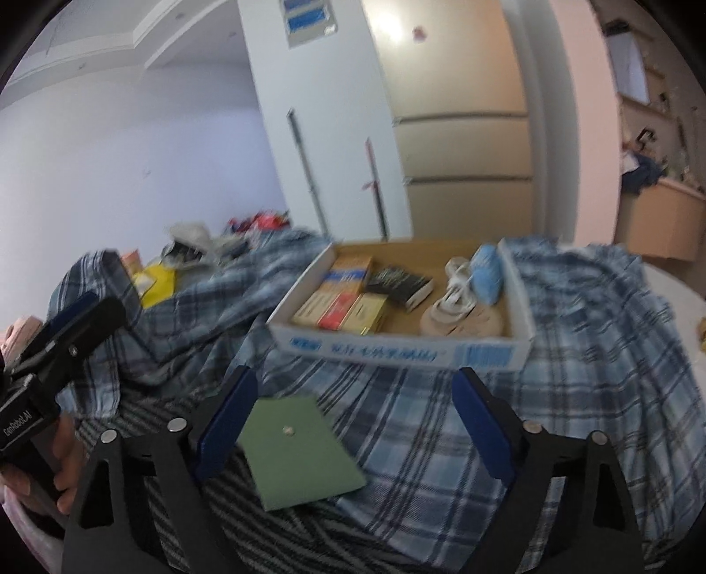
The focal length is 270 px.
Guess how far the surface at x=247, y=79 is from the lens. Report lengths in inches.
About 101.0 in
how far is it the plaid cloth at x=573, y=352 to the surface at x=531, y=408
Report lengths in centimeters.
About 8.3 cm
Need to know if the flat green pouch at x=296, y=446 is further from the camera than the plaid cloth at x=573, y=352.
No
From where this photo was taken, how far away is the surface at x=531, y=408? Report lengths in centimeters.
About 16.5 cm
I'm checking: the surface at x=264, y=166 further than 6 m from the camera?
No
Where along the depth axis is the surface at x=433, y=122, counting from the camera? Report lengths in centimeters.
About 82.4 cm
